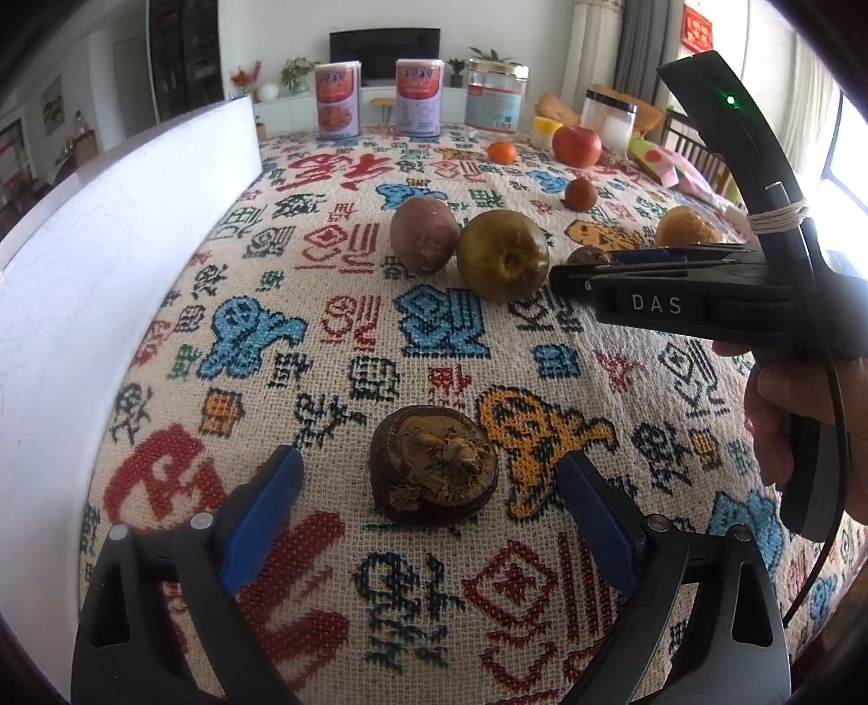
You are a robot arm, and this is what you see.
**Which way should I push the red apple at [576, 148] to get it closer to the purple-brown fruit at [423, 229]: left or right, from the camera's view?**
left

**Which side of the dark brown dried fruit at [432, 461], right or left in the camera view, faces away from the red apple?**
left

**Would the red apple lead if the red apple and the purple-brown fruit at [423, 229] got reeled in toward the camera together?**
no

**Turn the image upside down: which of the dark brown dried fruit at [432, 461] or the red apple would now appear lower?**
the red apple

